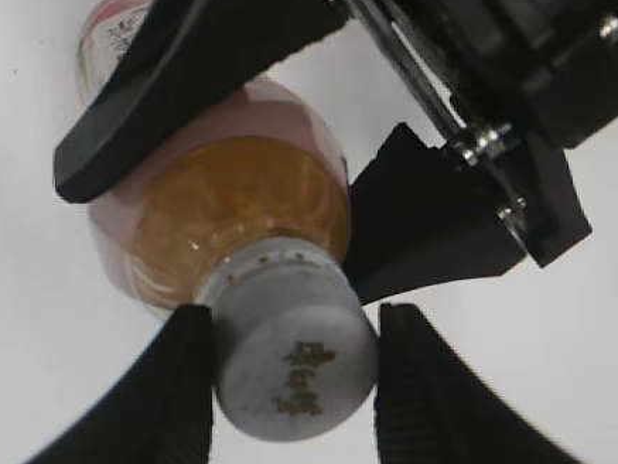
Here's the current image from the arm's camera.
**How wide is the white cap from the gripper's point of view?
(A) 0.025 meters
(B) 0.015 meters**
(A)

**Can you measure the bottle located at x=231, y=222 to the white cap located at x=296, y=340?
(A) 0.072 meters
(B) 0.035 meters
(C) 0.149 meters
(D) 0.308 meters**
(B)

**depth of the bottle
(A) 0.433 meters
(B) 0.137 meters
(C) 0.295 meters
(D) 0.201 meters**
(B)

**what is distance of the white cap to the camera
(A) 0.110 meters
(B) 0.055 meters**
(A)

